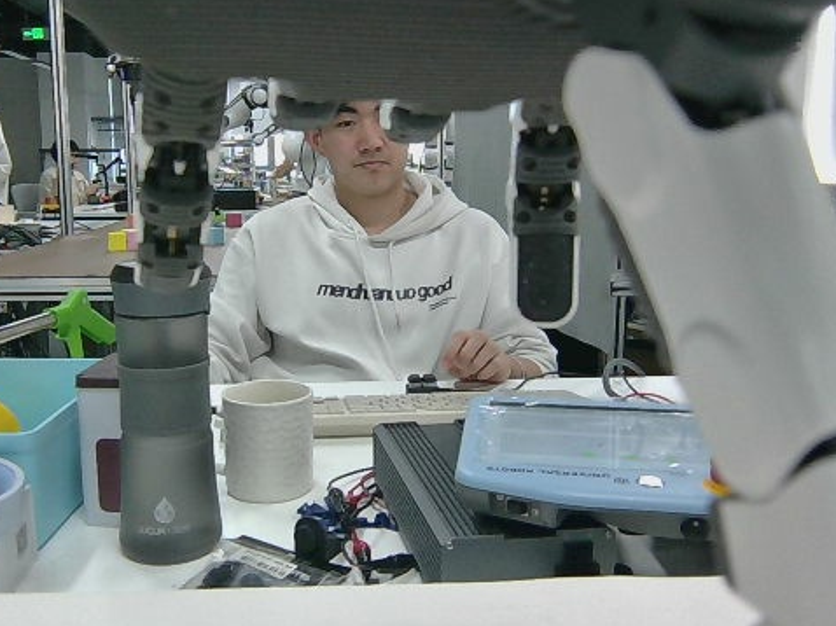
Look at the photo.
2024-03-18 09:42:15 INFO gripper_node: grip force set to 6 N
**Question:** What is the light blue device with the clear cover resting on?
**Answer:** It is resting on a black ribbed metal box.

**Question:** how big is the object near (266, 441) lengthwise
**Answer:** around 4.7 inches

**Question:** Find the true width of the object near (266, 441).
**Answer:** It measures about 3.2 inches.

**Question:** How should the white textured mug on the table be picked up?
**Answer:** Grip it gently around its sides and keep it upright in case there is liquid inside.

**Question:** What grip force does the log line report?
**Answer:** The log line reports a grip force of 6 N.

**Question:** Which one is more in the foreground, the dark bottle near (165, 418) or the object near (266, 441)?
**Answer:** The closer one is the dark bottle.

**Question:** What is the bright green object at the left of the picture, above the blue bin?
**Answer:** It is a green clamp-like piece attached to a metal rod.

